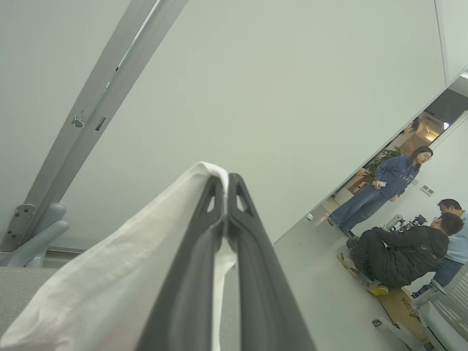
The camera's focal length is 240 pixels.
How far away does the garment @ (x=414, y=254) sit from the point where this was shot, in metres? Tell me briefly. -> Looks like 2.24 metres.
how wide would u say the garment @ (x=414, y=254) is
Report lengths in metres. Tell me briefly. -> 0.51 metres or so.
